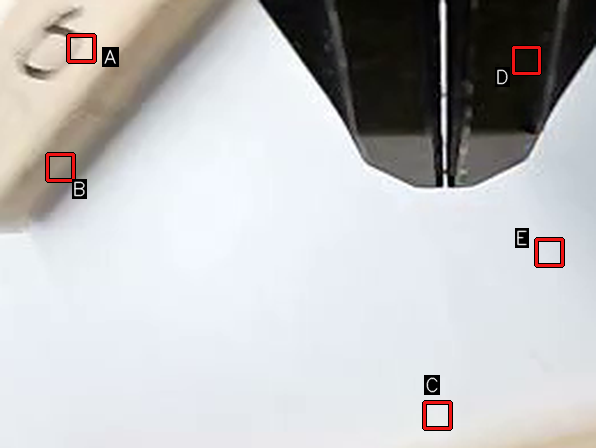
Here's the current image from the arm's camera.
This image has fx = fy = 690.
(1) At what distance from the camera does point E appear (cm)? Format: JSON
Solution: {"answer_cm": 14.5}
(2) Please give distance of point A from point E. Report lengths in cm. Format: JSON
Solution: {"answer_cm": 13.0}
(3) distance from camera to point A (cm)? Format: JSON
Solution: {"answer_cm": 19.4}
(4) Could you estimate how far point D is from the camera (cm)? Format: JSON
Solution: {"answer_cm": 6.3}
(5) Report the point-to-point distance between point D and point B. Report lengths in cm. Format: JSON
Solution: {"answer_cm": 18.9}
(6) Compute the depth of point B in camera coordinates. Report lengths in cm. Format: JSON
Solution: {"answer_cm": 23.0}
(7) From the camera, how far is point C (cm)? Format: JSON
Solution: {"answer_cm": 17.0}
